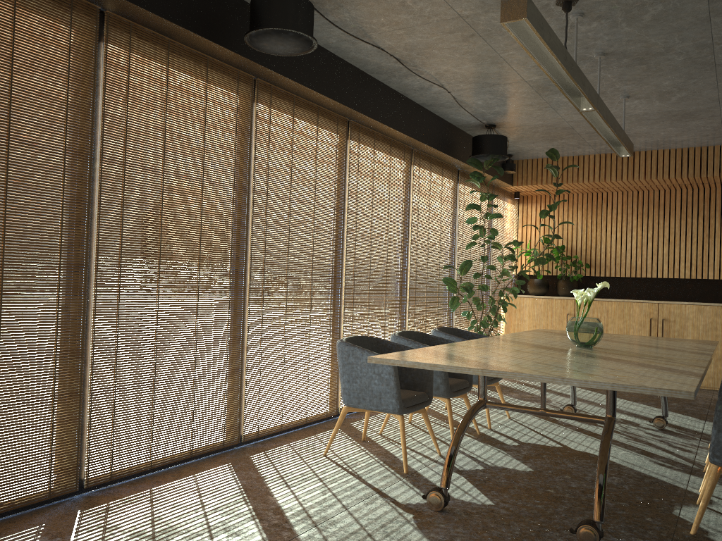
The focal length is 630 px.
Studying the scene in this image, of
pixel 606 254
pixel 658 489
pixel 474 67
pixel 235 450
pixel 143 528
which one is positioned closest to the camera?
pixel 143 528

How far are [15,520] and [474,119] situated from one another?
21.1ft

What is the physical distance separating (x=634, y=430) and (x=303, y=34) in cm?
496

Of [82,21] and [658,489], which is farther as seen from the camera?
[658,489]

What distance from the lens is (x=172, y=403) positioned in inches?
178

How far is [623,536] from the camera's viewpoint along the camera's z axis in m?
3.56

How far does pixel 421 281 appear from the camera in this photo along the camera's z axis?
7.99m

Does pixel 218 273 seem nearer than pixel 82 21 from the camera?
No

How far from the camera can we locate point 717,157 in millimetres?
8763

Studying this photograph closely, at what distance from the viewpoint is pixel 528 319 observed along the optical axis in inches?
417

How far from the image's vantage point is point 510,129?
27.2 ft

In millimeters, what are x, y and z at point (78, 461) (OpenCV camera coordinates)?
(-1754, 1184, 3883)

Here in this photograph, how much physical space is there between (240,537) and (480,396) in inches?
71.7

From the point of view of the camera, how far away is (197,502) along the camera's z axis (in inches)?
152

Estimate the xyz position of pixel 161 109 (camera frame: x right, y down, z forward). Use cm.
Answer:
(-140, -113, 437)

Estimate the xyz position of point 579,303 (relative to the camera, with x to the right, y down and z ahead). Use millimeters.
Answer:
(1790, 268, 5111)

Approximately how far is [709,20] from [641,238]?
6.00 m

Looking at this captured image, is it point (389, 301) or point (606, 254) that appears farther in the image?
point (606, 254)

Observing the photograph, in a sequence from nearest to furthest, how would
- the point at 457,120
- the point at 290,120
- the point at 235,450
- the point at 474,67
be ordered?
the point at 235,450
the point at 290,120
the point at 474,67
the point at 457,120

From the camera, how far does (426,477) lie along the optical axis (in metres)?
4.51

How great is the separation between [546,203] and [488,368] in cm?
817

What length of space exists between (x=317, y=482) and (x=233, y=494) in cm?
60

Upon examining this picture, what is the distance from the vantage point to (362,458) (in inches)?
195
